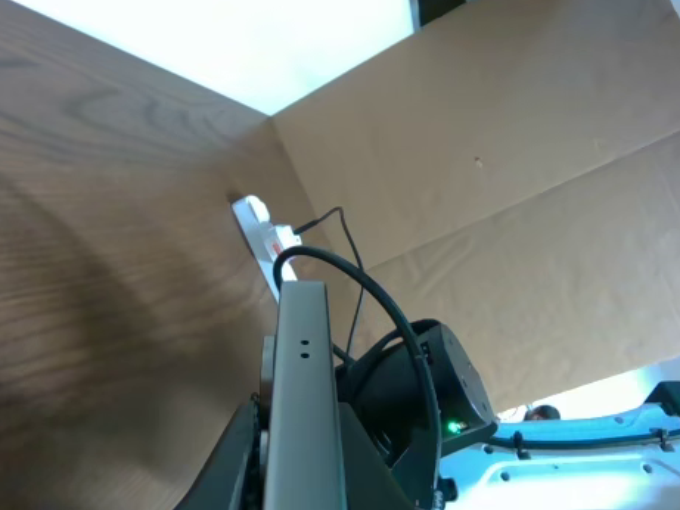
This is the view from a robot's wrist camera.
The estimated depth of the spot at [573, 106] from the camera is 38.0 in.
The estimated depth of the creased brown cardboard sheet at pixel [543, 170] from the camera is 38.9 in.
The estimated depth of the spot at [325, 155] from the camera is 42.6 in.
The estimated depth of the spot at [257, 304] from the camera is 24.3 in.
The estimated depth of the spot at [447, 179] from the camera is 40.5 in.
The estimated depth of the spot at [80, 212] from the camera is 14.9 in.
